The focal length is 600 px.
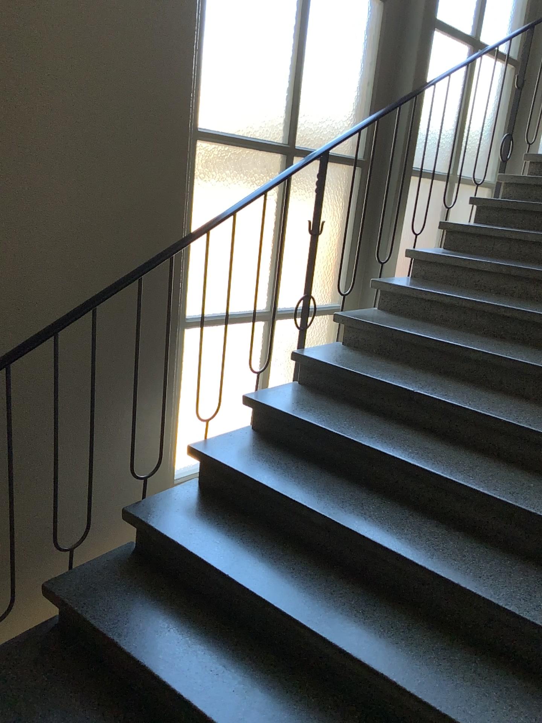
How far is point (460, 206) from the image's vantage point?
379 cm

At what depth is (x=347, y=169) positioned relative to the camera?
298 cm

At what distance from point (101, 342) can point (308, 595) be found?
4.06ft

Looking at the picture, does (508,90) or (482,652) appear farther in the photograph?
(508,90)

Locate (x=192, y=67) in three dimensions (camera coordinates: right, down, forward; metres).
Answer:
(-0.31, -1.13, 2.37)

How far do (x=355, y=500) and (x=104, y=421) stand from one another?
3.53 feet

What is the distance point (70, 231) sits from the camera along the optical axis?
2.17 meters

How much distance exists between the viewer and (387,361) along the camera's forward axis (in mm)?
2818

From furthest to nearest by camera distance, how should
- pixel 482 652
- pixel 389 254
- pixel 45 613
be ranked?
pixel 389 254, pixel 45 613, pixel 482 652

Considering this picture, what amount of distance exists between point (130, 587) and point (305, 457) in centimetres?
84

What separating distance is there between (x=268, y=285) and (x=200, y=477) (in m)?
0.88

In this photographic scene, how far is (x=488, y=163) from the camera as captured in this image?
4020mm

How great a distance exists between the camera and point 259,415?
2.58 m

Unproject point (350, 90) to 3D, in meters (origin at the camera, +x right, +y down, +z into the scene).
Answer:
(0.45, -1.48, 3.38)

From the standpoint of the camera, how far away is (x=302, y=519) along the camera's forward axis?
2102 mm

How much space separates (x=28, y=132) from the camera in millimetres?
1978

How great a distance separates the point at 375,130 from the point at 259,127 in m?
0.58

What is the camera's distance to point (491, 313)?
2.85 metres

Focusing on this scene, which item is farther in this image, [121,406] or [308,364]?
[308,364]

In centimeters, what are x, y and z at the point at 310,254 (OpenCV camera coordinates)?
(18, -45, 272)

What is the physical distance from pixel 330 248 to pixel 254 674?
2.39m

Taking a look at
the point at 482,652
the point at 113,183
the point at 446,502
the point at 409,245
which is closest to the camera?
the point at 482,652

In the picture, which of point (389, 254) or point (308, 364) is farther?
point (389, 254)
